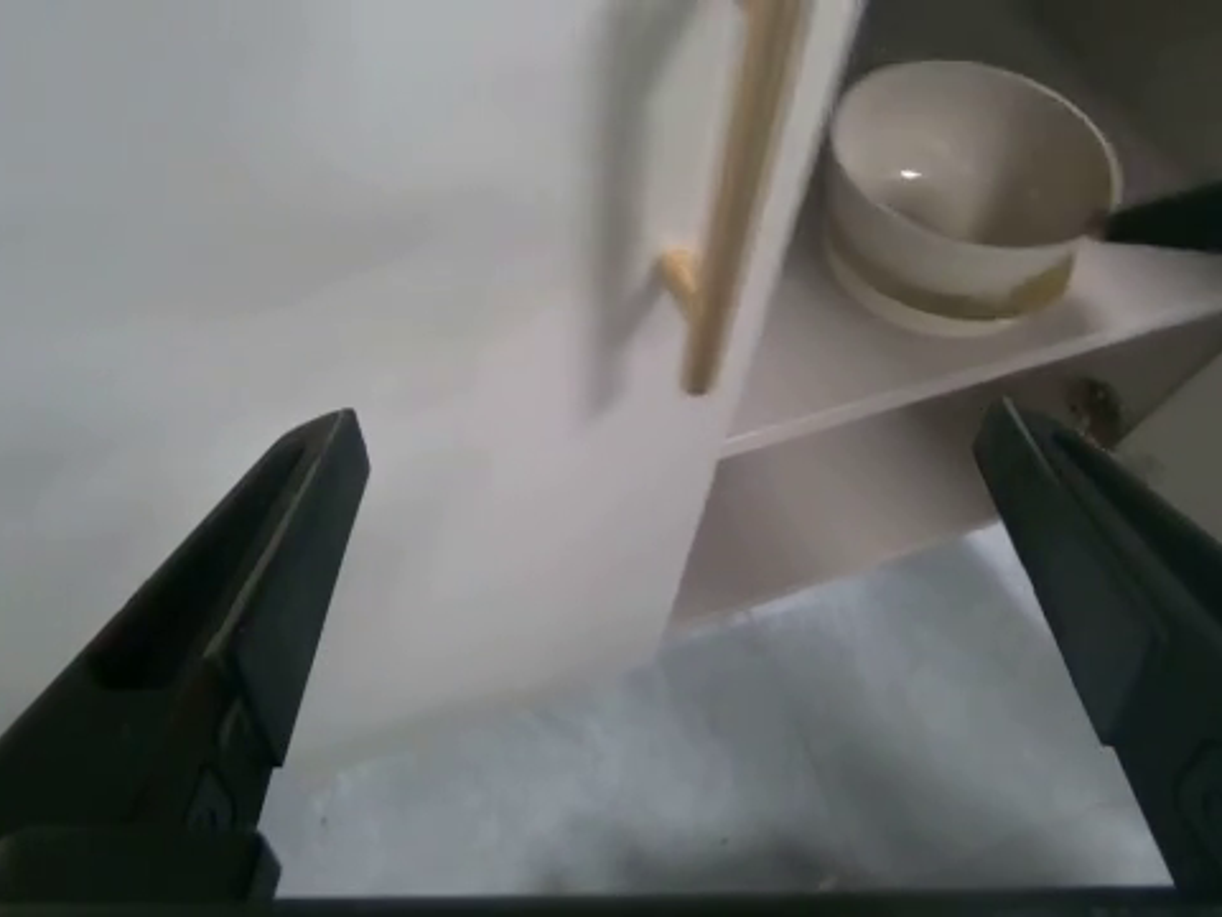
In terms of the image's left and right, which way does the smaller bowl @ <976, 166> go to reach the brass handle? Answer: Left
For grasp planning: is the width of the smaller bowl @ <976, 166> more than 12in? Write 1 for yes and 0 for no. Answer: 0
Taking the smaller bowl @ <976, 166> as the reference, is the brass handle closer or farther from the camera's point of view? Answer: Closer
